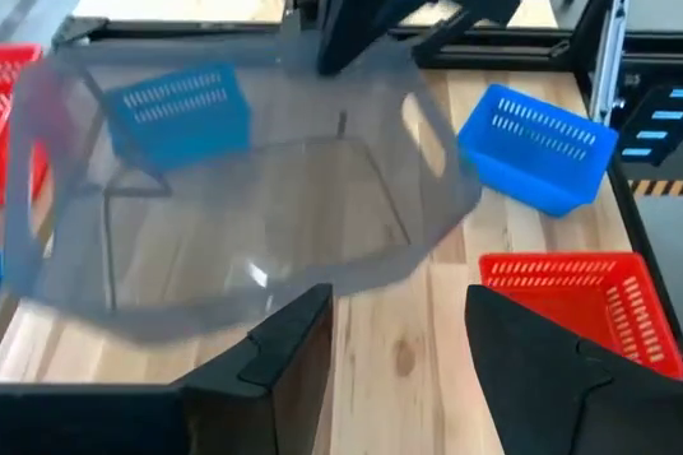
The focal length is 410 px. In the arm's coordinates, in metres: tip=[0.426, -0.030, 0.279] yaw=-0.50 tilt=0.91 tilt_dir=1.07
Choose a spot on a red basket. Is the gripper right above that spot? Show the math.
Red basket: at (589, 291)
Going straight down, the gripper lands at: (384, 435)
Error right in the picture ≈ 0.214 m
Error up in the picture ≈ 0.133 m
Picture right, in the arm's axes = (cos(yaw), sin(yaw)) = (cos(-0.50), sin(-0.50)) = (0.878, -0.479)
Picture up, in the arm's axes = (-sin(yaw), cos(yaw)) = (0.479, 0.878)
Move = error right × picture right + error up × picture up = 0.214 × (0.878, -0.479) + 0.133 × (0.479, 0.878) = (0.252, 0.014) m
Target = tip + move = (0.426, -0.030) + (0.252, 0.014) = (0.678, -0.016) m
Distance to move = √(0.252² + 0.014²) = 0.252 m
Lined up (within 0.02 m)? 0.252 ≥ 0.02, so no
